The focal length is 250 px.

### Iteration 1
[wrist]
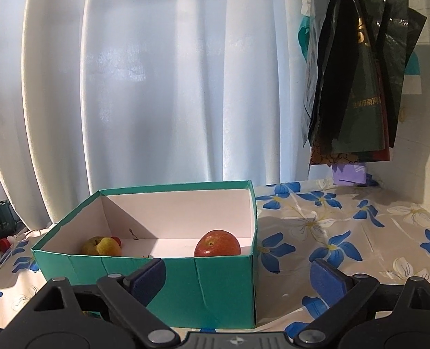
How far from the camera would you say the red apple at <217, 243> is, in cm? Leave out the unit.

34.2

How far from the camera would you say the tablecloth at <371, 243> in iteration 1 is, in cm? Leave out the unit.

36.0


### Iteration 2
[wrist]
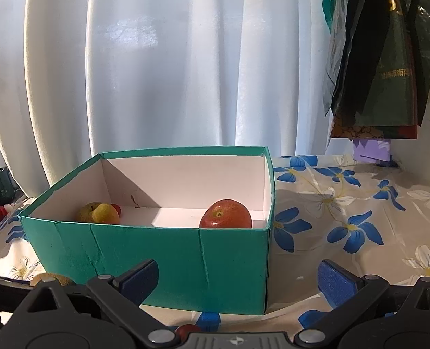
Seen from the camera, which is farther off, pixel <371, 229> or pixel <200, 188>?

pixel <200, 188>

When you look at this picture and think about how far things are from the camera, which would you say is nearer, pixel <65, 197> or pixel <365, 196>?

pixel <65, 197>

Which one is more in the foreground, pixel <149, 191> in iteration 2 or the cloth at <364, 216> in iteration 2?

cloth at <364, 216> in iteration 2

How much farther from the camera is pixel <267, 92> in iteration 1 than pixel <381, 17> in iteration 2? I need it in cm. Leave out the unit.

31.4

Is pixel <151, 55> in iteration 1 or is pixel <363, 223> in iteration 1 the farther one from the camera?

pixel <151, 55> in iteration 1

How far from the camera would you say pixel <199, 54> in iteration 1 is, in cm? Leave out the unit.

54.1

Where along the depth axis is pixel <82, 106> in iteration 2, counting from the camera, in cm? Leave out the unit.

51.1

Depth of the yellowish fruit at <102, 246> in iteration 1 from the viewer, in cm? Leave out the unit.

34.8

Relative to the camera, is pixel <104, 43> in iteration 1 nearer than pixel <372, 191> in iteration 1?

Yes.

